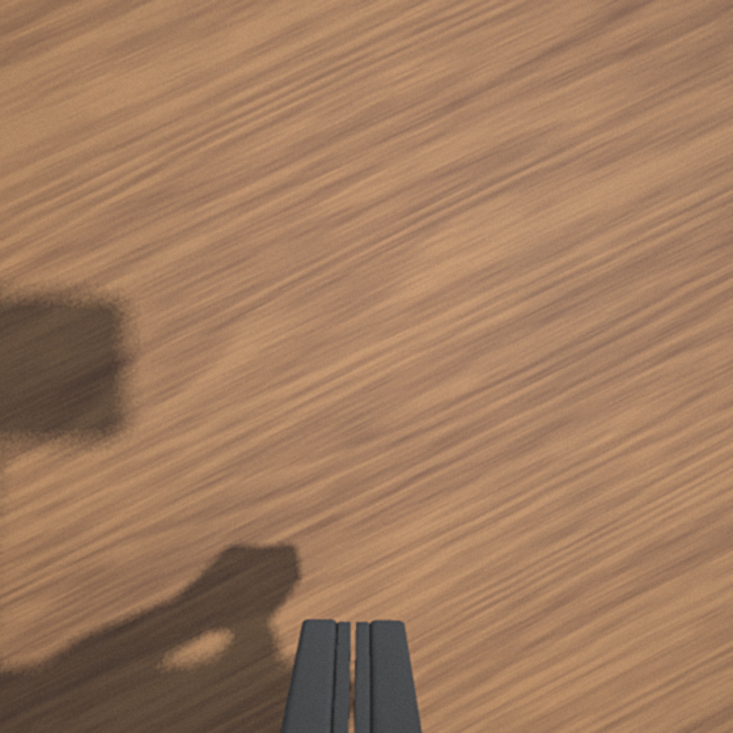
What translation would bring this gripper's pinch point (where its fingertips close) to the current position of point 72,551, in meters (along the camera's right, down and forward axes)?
(-0.068, -0.002, 0.047)

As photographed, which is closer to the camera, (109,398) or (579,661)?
(109,398)

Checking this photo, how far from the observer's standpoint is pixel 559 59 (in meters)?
0.16

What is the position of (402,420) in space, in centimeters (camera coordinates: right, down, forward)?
(0.9, 1.3, 16.6)

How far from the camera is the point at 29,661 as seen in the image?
162 mm

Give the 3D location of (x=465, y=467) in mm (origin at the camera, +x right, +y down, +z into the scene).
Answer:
(25, 26, 169)

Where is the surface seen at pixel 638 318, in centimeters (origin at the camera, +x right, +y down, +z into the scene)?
(6.9, -1.2, 17.0)

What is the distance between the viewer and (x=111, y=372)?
0.514ft

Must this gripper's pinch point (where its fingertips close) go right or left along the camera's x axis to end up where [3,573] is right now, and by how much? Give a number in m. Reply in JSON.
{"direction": "left", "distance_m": 0.084}

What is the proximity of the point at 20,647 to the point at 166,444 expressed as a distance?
0.06 m

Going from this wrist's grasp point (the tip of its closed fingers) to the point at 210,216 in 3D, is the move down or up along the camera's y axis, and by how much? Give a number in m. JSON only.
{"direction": "up", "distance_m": 0.081}

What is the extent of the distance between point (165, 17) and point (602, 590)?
17.6cm

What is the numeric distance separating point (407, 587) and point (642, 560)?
0.206 ft

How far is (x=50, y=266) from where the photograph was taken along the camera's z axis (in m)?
0.15

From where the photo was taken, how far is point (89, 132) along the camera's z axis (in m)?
0.15

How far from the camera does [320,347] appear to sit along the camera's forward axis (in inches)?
6.36

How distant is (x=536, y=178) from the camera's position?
16.3 cm

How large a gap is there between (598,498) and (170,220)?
12.7 cm

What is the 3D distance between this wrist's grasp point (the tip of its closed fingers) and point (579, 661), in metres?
0.09

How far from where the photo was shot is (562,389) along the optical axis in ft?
0.56

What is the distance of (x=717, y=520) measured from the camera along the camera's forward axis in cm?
17.8

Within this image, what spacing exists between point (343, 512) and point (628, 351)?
8.3cm

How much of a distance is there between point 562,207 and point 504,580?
0.10m
